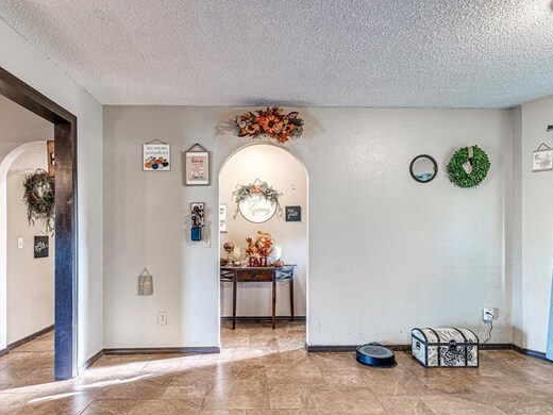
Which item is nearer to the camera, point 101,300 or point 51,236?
point 101,300

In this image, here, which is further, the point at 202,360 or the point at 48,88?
the point at 202,360

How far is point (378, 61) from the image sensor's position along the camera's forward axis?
2553mm

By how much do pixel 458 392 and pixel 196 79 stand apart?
3.05 m

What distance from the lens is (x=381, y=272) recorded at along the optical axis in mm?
3455

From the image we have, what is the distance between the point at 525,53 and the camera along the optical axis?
2445 millimetres

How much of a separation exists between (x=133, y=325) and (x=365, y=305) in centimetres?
221

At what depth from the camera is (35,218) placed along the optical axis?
397cm

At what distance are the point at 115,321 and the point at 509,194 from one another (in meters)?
3.98

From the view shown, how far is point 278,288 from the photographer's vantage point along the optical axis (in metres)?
4.73

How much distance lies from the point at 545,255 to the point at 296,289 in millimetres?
2724

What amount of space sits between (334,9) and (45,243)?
3.95m

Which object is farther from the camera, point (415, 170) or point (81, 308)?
point (415, 170)

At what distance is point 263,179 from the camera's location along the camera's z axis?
4787 millimetres

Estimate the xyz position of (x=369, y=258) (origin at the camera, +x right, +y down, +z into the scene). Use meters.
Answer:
(0.90, 0.49, 3.46)

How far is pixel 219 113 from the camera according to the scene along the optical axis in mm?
3474

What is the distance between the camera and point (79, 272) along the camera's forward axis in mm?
2936

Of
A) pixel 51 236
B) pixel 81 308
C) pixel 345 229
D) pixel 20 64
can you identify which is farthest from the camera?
pixel 51 236

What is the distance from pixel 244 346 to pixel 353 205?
1781 millimetres

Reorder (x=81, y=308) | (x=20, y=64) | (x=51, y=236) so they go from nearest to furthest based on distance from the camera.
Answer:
(x=20, y=64)
(x=81, y=308)
(x=51, y=236)

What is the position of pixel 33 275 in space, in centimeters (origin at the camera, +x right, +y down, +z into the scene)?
(-265, 74, 392)

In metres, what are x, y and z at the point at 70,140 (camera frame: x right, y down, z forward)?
(-1.60, -0.51, 2.85)

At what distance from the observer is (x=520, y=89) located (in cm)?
307
